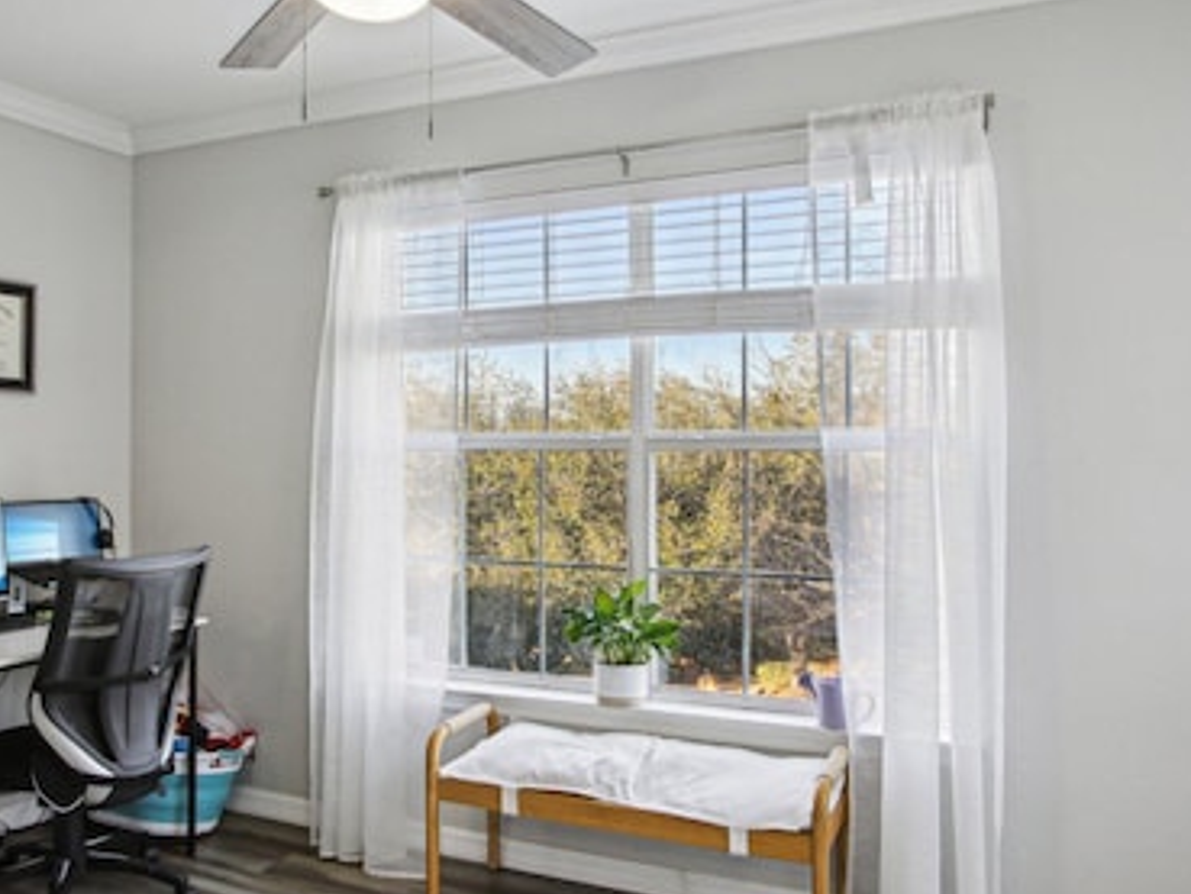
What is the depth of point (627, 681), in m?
3.105
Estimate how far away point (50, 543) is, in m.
3.576
